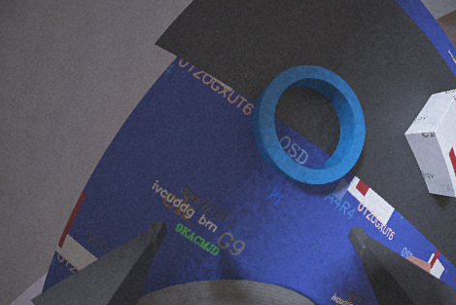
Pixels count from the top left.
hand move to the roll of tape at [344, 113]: right by 3.2 inches, up by 2.2 inches, forward by 3.8 inches
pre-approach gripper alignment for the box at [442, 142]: right by 8.1 inches, up by 1.5 inches
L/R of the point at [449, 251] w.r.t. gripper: right
